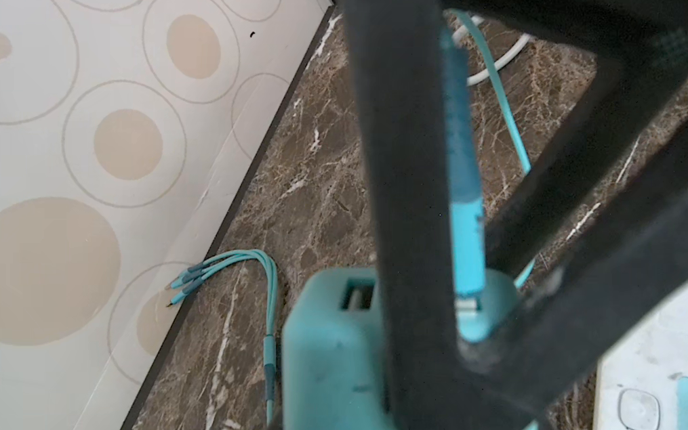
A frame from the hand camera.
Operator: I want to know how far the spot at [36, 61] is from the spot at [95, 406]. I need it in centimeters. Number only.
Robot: 26.2
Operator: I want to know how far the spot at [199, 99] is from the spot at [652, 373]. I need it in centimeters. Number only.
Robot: 43.4
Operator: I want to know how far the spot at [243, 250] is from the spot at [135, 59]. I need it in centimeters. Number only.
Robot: 18.6
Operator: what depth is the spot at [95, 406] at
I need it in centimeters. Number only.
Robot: 42.5
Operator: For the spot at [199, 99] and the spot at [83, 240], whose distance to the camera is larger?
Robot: spot at [199, 99]
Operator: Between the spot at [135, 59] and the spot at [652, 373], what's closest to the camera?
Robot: spot at [652, 373]
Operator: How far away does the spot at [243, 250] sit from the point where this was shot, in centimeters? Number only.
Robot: 41.6
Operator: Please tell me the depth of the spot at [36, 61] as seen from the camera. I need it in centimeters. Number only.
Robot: 37.0
